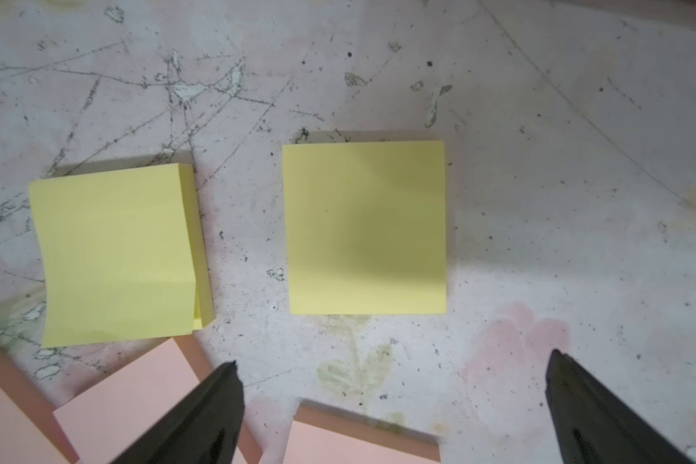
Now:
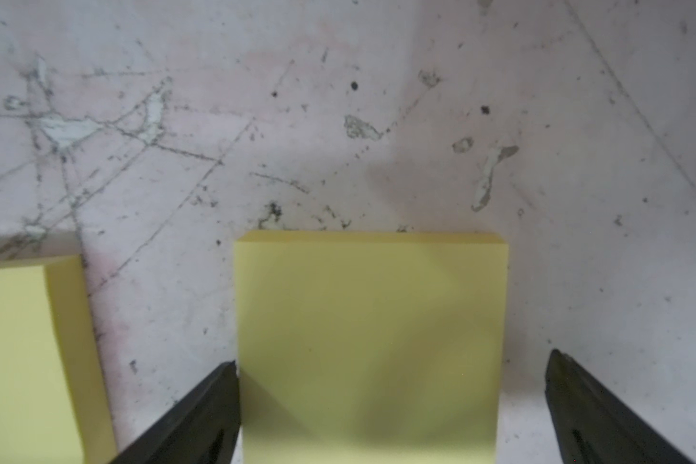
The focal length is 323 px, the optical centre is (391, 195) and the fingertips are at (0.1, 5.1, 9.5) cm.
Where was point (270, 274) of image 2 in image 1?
[303, 163]
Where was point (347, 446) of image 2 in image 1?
[347, 277]
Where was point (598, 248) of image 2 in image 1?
[510, 148]
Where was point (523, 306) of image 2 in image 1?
[463, 190]
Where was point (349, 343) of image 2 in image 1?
[350, 204]
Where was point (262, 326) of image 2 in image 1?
[298, 198]
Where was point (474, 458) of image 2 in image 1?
[433, 289]
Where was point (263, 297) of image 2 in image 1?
[299, 177]
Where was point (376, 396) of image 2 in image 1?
[367, 238]
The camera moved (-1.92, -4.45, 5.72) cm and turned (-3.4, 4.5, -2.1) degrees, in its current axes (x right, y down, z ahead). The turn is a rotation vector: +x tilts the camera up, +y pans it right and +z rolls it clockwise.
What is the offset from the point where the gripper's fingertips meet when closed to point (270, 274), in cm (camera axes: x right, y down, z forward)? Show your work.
Same point in image 1: (303, 163)
Lens distortion: small
Corrected for the turn = (303, 163) rotated by (3.4, -4.5, 2.1) degrees = (276, 139)
Parallax in y = 139 - 274 = -135 px
Pixels from centre = 139 - 195 = -56 px
Depth = (focal length * move down - pixels from centre * move ahead) / parallax = (323 * (-4.45) - (-56) * 5.72) / (-135) = (-1437.35 - (-320.32)) / (-135) = -1117.03 / (-135) = 8.3 cm
Right of the camera = (x - centre x) * depth / focal length = (270 - 391) * 8.3 / 323 = -3.1 cm
Down from the camera = (y - centre y) * depth / focal length = (274 - 195) * 8.3 / 323 = 2.0 cm
From the fingertips = (right, down, depth) - fingertips = (-3.1, 2.0, 8.3) - (0.1, 5.1, 9.5) = (-3.2, -3.1, -1.2) cm
Between the fingers? no
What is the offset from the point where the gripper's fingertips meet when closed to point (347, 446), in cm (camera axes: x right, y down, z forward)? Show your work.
Same point in image 1: (347, 277)
Lens distortion: small
Corrected for the turn = (347, 277) rotated by (3.4, -4.5, 2.1) degrees = (319, 256)
Parallax in y = 256 - 446 = -190 px
Pixels from centre = 256 - 195 = 61 px
Depth = (focal length * move down - pixels from centre * move ahead) / parallax = (323 * (-4.45) - 61 * 5.72) / (-190) = (-1437.35 - 348.92) / (-190) = -1786.27 / (-190) = 9.4 cm
Right of the camera ~ -1.3 cm
Down from the camera ~ 6.8 cm
From the fingertips = (right, down, depth) - fingertips = (-1.3, 6.8, 9.4) - (0.1, 5.1, 9.5) = (-1.4, 1.7, -0.1) cm
Between the fingers? maybe
